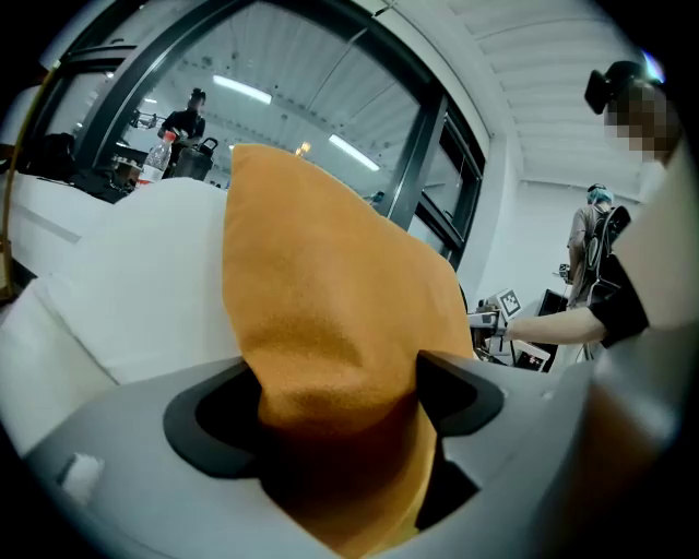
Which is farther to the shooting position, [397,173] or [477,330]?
[397,173]

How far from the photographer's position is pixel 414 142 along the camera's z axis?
93.0 cm

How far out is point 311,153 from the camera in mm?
3556

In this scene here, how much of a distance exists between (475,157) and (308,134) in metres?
3.299

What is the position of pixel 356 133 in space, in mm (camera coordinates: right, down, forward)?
(204, -2753, 2466)

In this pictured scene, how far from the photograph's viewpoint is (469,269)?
4.216 feet

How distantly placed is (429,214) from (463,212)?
696 millimetres

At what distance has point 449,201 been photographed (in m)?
1.491

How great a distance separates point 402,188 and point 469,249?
927 millimetres

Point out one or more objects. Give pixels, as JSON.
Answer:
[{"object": "orange pillow", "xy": [327, 306]}]

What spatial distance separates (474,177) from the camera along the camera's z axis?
1.247 m

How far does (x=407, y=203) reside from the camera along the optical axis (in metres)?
0.873

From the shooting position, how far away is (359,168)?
3650 mm

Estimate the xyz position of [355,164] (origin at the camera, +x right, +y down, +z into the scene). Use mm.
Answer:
(239, -2850, 3517)

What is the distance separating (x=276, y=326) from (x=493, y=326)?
412mm

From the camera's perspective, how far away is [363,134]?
8.050 feet
